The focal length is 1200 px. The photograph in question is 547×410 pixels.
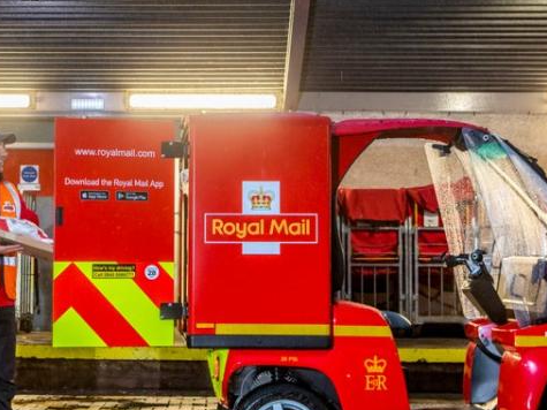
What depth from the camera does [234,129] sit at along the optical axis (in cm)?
694

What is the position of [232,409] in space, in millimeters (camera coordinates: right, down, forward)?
(-238, 1164, 6882)

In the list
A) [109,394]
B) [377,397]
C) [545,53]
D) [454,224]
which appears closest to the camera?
[377,397]

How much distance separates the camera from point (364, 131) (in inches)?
272

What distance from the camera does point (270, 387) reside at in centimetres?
677

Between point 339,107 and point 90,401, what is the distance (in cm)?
540

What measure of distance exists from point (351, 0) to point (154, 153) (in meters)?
2.63

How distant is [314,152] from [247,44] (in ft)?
22.0

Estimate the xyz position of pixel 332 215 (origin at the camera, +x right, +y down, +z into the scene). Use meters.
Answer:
(0.33, 0.06, 6.93)

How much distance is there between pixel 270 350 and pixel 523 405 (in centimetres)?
145

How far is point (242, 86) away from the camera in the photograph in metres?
14.5

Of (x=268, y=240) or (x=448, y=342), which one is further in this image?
(x=448, y=342)

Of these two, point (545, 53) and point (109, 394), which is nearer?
point (109, 394)

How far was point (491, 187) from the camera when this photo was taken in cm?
756

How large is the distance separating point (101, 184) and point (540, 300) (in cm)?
572

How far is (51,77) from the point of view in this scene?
46.8 feet

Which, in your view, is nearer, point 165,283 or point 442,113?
point 165,283

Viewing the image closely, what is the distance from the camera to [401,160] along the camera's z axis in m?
15.2

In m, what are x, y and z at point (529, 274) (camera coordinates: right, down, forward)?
(1.55, 0.42, 7.49)

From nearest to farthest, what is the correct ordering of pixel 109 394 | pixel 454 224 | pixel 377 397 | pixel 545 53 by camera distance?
pixel 377 397
pixel 454 224
pixel 109 394
pixel 545 53

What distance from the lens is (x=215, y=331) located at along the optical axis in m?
6.86

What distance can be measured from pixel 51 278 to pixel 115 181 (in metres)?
3.72

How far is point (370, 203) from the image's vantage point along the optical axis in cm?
1425
